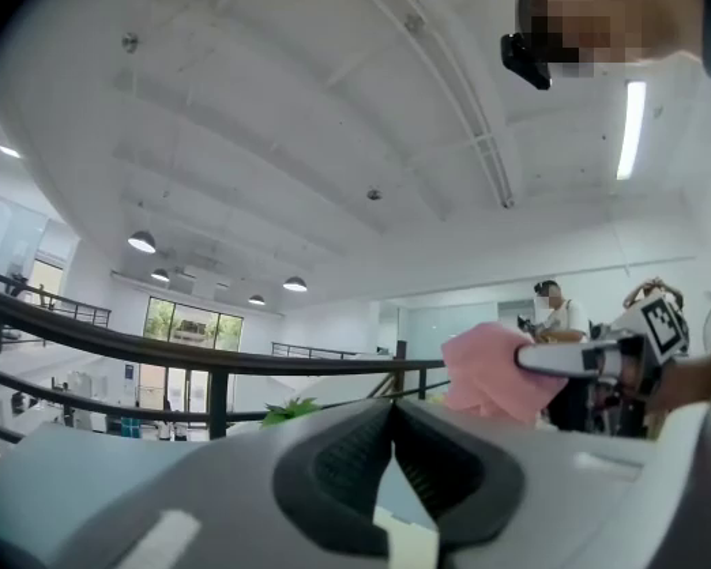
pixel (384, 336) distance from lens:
563.0 cm
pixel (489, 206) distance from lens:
307.6 cm
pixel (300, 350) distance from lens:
575.0 cm
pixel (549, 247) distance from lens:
223.6 cm
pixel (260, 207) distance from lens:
420.1 cm
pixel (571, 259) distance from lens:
197.0 cm
